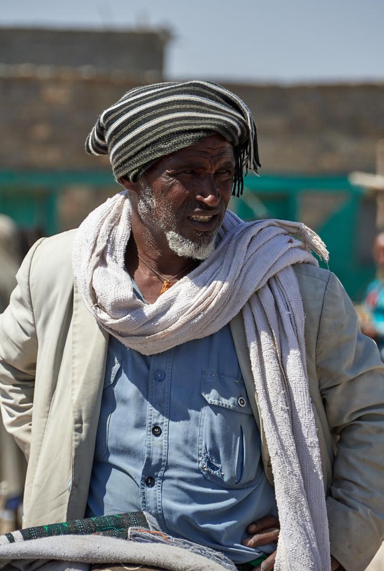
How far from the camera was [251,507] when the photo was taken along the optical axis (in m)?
4.27

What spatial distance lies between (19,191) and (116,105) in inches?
817

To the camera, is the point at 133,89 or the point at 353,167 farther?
the point at 353,167

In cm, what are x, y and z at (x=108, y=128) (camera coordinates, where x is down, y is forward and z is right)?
(-52, 471, -28)

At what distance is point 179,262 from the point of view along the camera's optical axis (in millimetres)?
4758

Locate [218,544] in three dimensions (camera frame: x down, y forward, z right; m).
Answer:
(0.76, 4.21, 0.08)

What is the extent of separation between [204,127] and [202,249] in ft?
1.30

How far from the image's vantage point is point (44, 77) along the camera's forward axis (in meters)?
24.0

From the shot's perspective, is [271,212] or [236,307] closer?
[236,307]

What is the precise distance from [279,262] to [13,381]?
1.22 m

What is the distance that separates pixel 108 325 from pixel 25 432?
0.82m

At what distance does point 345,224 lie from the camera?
25.3 m

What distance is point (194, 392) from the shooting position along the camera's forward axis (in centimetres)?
430

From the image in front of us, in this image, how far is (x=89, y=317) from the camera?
4.61m

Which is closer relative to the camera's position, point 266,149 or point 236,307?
point 236,307

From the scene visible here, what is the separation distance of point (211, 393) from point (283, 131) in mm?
20775

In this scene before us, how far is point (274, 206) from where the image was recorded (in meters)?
25.7

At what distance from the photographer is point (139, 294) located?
14.9 ft

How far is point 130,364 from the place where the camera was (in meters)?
4.48

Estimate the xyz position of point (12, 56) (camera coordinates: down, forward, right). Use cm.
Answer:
(-599, 3733, -470)

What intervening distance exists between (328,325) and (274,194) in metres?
21.3
